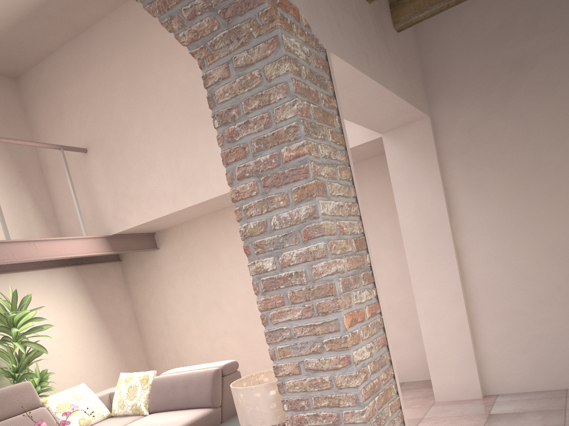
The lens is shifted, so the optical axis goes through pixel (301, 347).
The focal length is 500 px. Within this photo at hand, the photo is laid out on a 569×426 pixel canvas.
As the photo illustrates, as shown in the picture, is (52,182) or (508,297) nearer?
(508,297)

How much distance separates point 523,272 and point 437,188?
92 cm

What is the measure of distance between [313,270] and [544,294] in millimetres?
2484

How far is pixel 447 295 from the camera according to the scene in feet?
13.2

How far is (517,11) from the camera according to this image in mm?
3453

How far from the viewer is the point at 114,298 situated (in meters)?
6.52

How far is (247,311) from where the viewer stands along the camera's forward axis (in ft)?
19.4

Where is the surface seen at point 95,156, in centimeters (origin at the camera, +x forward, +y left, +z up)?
(555, 227, 210)

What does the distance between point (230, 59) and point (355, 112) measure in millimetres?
1456

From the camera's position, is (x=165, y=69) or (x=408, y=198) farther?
(x=165, y=69)

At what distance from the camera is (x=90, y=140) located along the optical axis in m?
5.52

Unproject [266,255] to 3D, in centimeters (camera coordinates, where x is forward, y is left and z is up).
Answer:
(213, 15, 39)

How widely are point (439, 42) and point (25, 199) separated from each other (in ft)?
15.3

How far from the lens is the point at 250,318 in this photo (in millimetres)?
5901

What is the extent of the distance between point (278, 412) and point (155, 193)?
12.2 ft

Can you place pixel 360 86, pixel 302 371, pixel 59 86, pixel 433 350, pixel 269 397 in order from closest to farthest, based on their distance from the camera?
pixel 302 371, pixel 269 397, pixel 360 86, pixel 433 350, pixel 59 86

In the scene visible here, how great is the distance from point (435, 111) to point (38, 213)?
4564 mm

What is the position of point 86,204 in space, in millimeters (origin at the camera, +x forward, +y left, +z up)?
(5776, 2461, 1636)

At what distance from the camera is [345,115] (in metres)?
3.26

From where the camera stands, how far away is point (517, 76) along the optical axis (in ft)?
11.6

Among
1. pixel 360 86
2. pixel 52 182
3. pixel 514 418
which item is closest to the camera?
pixel 360 86

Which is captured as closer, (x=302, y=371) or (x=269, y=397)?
(x=302, y=371)

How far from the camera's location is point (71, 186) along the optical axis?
5.36m
